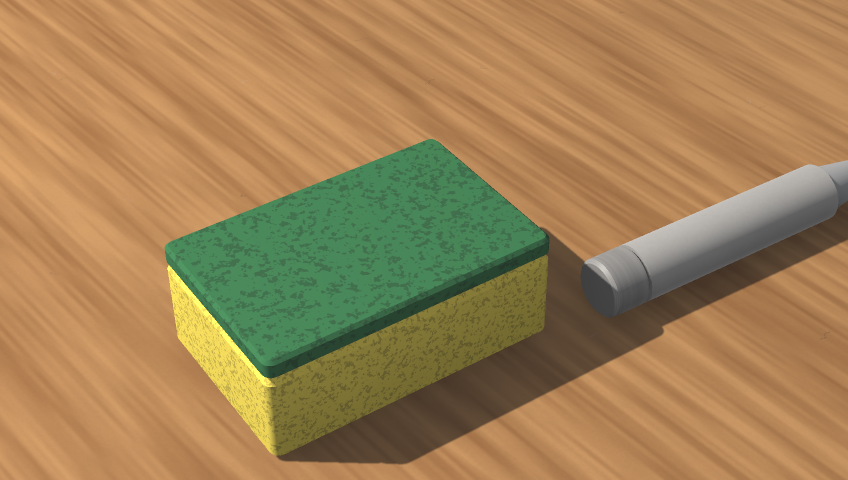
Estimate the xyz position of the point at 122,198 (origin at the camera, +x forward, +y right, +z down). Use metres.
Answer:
(0.461, -0.093, -0.013)

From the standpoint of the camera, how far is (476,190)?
0.407m

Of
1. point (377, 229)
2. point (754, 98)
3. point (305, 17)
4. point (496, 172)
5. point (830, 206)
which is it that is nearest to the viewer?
point (377, 229)

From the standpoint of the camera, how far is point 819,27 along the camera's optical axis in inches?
21.12

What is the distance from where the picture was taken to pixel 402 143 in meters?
0.483

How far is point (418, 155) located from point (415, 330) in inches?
2.43

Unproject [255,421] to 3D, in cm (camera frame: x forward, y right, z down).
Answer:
(37.7, -4.2, 4.6)

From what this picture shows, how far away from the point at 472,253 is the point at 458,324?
19 millimetres

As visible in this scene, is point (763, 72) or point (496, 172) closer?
point (496, 172)

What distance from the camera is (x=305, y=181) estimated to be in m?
0.468

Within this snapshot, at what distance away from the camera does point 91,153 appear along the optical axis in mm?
480

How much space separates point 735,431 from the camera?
38.4 centimetres

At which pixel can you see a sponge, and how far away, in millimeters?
[356,292], 375 millimeters

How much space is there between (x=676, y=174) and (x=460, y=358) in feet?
0.370

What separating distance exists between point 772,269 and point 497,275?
9.4 cm

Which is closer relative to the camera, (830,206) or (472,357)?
(472,357)

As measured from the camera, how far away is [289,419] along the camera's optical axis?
370 millimetres

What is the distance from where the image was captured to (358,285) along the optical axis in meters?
0.377
